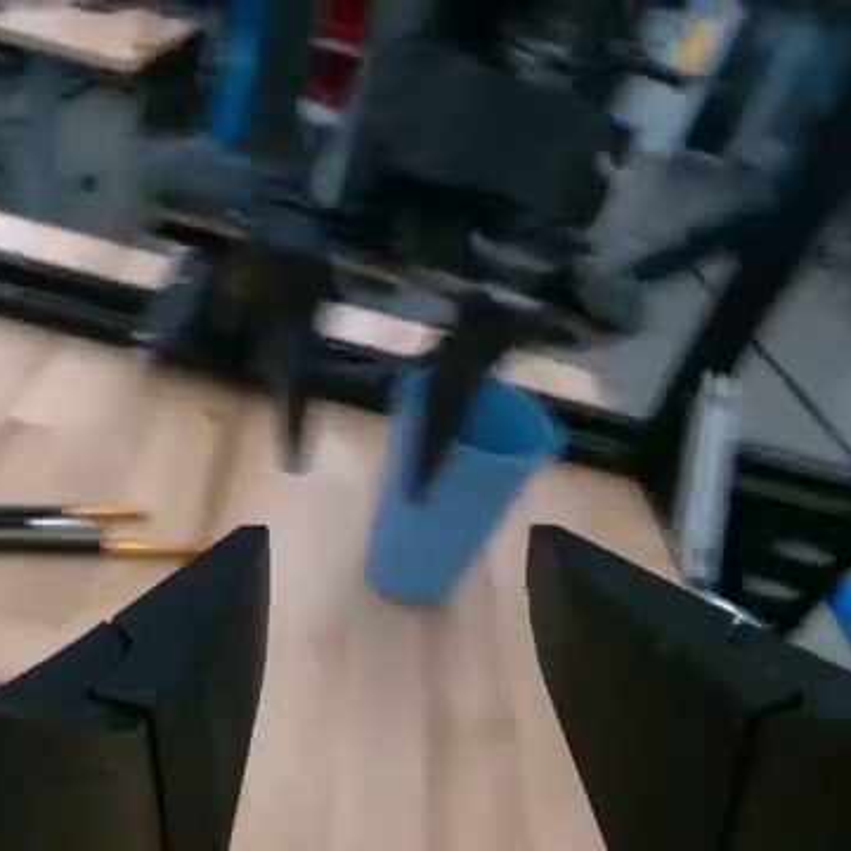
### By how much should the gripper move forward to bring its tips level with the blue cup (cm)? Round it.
27 cm

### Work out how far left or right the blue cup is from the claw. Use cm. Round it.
Right 4 cm

